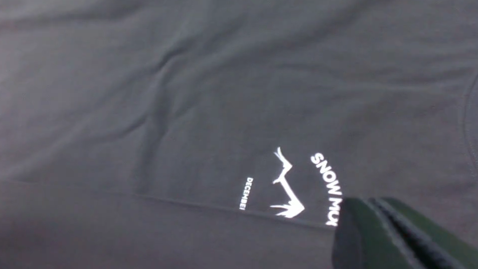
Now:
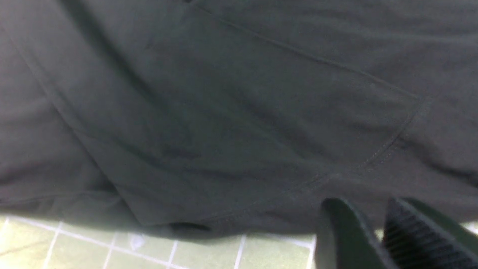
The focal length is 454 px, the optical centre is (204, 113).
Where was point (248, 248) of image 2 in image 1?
out of view
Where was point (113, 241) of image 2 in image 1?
out of view
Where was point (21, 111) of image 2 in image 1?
[7, 175]
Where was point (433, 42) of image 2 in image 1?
[401, 91]
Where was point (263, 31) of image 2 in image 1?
[240, 87]
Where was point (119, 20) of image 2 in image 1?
[101, 81]
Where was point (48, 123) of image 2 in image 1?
[33, 186]
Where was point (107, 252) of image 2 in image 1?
out of view
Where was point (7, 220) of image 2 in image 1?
out of view
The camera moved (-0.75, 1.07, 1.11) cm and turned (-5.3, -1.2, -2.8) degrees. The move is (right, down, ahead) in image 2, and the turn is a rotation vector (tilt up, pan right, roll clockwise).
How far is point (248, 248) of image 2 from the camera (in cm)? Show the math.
Match in image 1: out of view, so can't triangulate
Depth by eye: about 32.8 cm
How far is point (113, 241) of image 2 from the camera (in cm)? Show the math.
Match in image 1: out of view, so can't triangulate
Depth by eye: about 35.1 cm
